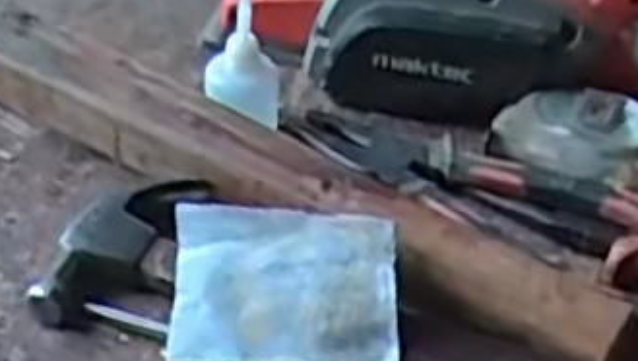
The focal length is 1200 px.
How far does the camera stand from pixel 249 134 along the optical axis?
0.578m

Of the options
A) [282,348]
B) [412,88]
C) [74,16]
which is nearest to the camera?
[282,348]

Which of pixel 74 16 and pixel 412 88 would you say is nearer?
pixel 412 88

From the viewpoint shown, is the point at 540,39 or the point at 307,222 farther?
the point at 540,39

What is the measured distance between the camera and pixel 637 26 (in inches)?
26.11

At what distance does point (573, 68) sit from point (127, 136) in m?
0.233

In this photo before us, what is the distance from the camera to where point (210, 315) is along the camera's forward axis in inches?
19.97

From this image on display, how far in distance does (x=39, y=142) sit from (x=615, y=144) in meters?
0.289

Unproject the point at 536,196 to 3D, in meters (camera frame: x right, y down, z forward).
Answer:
(0.104, 0.008, 0.583)

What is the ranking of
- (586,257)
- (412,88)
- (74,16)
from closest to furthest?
1. (586,257)
2. (412,88)
3. (74,16)

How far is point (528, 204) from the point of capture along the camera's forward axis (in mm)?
584

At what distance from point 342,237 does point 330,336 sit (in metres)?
0.043

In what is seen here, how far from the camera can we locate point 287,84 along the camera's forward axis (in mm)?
677

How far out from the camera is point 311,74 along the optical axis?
2.198ft

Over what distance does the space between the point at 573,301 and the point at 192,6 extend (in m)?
0.323

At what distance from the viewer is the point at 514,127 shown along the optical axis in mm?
594

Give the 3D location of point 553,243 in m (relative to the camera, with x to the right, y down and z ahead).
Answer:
(0.112, 0.030, 0.578)

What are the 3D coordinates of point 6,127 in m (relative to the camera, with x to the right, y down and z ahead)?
(-0.166, -0.028, 0.630)

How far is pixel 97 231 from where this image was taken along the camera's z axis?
0.540 m

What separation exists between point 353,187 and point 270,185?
0.039 m

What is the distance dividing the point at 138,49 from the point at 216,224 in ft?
0.664

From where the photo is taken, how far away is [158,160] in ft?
1.904

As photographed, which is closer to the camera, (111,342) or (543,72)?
(111,342)
